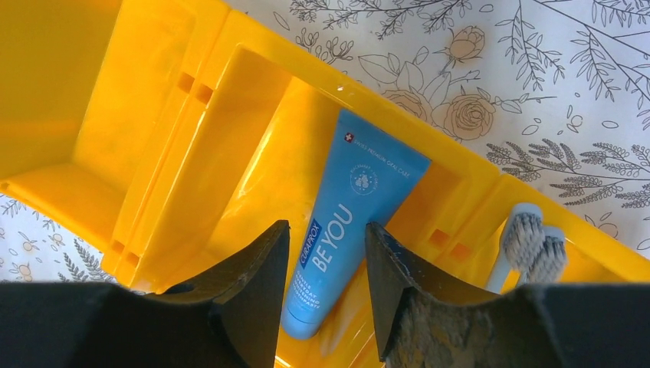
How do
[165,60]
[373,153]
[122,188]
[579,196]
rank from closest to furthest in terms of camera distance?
[373,153] → [579,196] → [165,60] → [122,188]

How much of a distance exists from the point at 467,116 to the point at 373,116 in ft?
0.301

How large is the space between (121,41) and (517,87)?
0.797ft

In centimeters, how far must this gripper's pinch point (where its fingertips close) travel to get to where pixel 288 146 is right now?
7.5

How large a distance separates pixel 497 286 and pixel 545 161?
99 millimetres

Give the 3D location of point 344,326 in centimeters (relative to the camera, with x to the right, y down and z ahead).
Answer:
(0.9, 7.8, 18.7)

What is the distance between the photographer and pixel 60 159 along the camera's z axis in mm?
228

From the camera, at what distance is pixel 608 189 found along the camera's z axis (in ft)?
0.606

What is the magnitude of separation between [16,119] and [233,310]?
0.208m

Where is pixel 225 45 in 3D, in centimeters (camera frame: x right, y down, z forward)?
(-4.0, -5.6, 13.0)

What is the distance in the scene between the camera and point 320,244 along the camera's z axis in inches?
6.45

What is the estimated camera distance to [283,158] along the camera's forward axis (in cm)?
20.8

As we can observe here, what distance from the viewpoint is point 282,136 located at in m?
0.204

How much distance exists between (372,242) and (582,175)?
14.4cm

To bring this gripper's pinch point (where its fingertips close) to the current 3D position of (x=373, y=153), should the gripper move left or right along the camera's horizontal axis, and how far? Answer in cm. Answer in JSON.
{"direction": "right", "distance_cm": 1.9}

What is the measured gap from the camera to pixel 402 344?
76mm

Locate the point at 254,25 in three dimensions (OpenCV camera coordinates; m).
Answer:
(-0.028, -0.063, 0.127)

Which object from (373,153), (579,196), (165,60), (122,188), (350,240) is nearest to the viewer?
(373,153)

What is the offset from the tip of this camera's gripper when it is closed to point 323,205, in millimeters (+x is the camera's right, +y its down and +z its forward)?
(-2, -10, 6)

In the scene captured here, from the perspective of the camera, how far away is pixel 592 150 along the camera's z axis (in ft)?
0.598

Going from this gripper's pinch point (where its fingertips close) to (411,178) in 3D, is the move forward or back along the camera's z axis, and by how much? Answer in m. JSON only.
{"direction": "back", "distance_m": 0.019}

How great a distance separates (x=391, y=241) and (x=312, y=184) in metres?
0.103

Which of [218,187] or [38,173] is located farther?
[38,173]

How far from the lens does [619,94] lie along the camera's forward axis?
0.174 metres

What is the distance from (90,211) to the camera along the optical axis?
8.58 inches

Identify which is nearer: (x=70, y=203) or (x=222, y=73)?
(x=222, y=73)
